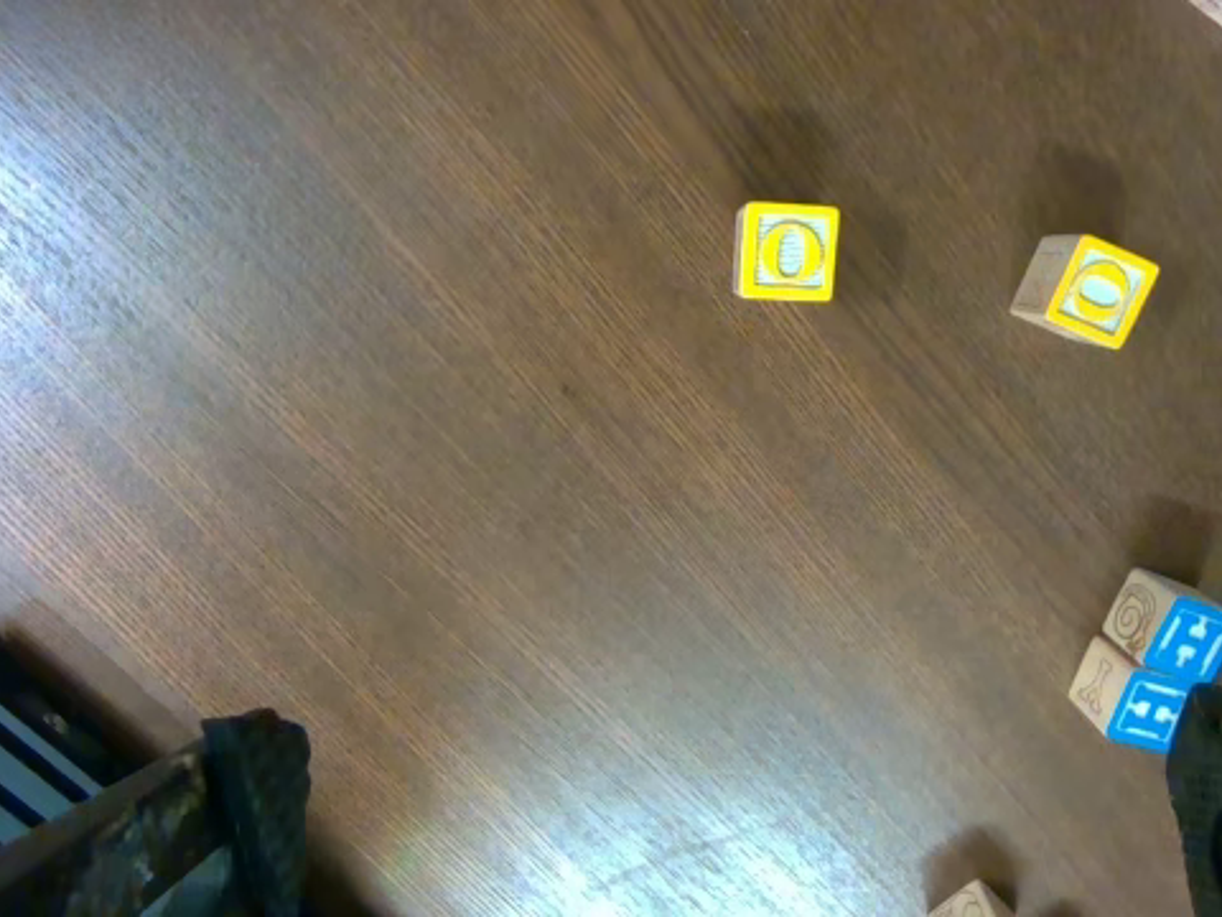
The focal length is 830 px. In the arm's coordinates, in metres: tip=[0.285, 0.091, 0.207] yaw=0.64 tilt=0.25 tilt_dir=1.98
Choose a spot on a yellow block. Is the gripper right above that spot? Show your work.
Yellow block: pixel (782, 230)
Going straight down, the gripper lands at: (677, 429)
Gap right in the picture ≈ 0.033 m
Gap up in the picture ≈ 0.071 m
Picture right, in the arm's axes = (cos(yaw), sin(yaw)) = (cos(0.64), sin(0.64)) = (0.802, 0.597)
Picture up, in the arm's axes = (-sin(yaw), cos(yaw)) = (-0.597, 0.802)
Move = gap right × picture right + gap up × picture up = 0.033 × (0.802, 0.597) + 0.071 × (-0.597, 0.802) = (-0.016, 0.077) m
Target = tip + move = (0.285, 0.091) + (-0.016, 0.077) = (0.269, 0.168) m
Distance to move = √((-0.016)² + 0.077²) = 0.079 m
Lined up (within 0.02 m)? 0.079 ≥ 0.02, so no
